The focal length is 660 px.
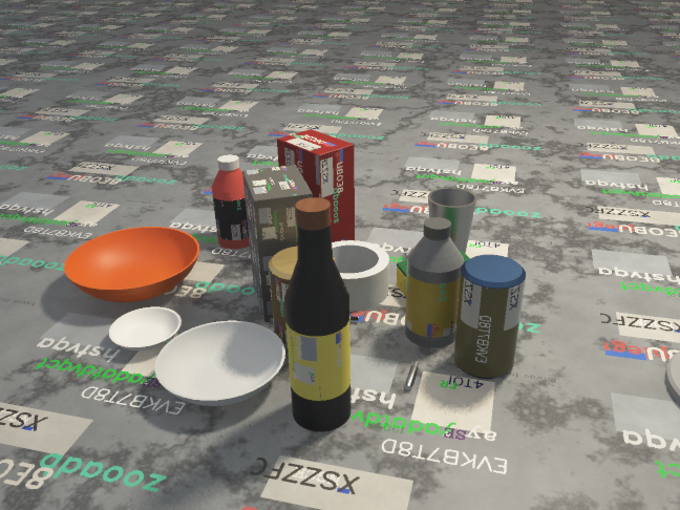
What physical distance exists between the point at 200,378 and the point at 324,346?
0.619ft

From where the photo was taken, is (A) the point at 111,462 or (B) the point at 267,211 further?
(B) the point at 267,211

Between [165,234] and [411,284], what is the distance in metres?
0.398

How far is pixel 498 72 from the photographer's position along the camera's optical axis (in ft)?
6.279

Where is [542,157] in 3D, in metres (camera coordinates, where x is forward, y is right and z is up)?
(1.297, 0.400, 0.192)

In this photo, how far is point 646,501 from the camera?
1.848 ft

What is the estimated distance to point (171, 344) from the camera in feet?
2.382

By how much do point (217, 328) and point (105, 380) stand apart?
13.3cm

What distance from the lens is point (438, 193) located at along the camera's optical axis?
934mm

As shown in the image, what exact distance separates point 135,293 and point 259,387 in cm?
24.5

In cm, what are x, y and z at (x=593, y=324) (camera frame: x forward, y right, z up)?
(79.5, 30.8, -8.5)

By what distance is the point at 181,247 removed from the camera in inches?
36.77

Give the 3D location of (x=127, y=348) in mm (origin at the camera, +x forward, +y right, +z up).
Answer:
(750, -243, -107)

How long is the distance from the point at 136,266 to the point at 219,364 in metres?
0.275

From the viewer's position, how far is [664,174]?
1208 millimetres

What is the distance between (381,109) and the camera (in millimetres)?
1609

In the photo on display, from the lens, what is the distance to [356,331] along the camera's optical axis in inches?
31.23

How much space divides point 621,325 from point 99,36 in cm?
236.6

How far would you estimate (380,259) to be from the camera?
0.849m
